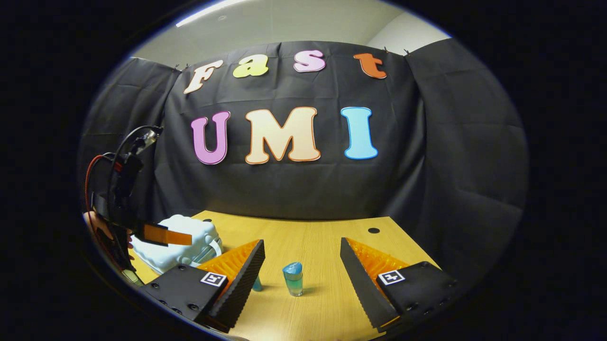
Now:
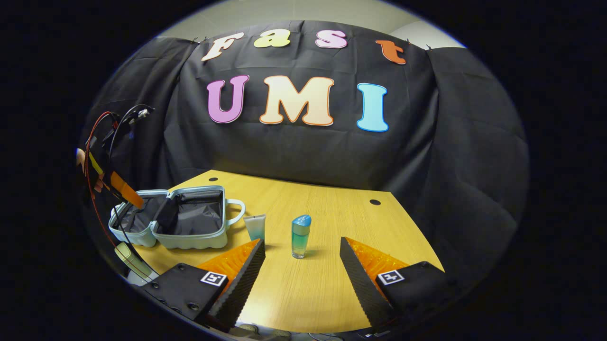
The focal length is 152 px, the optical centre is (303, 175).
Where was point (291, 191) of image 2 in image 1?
[286, 231]
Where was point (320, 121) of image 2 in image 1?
[307, 156]
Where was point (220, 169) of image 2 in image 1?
[213, 210]
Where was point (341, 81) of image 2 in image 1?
[323, 108]
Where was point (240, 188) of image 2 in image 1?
[235, 229]
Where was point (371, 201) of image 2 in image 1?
[369, 229]
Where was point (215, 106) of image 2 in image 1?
[201, 146]
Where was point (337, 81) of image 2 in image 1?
[320, 109]
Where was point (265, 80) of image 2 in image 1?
[247, 116]
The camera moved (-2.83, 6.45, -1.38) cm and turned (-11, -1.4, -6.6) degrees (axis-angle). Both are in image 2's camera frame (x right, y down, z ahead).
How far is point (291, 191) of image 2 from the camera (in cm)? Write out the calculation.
In image 1: (286, 231)
Lens distortion: too large to triangulate
Estimated depth ≈ 71.8 cm
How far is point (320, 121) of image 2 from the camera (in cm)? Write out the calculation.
In image 1: (307, 156)
Lens distortion: too large to triangulate
Estimated depth ≈ 69.8 cm
